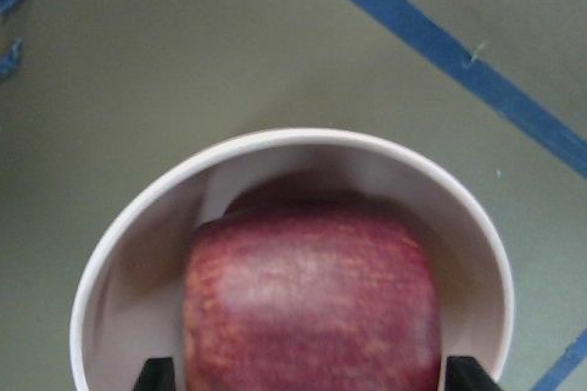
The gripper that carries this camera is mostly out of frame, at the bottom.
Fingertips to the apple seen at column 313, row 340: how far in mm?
26 mm
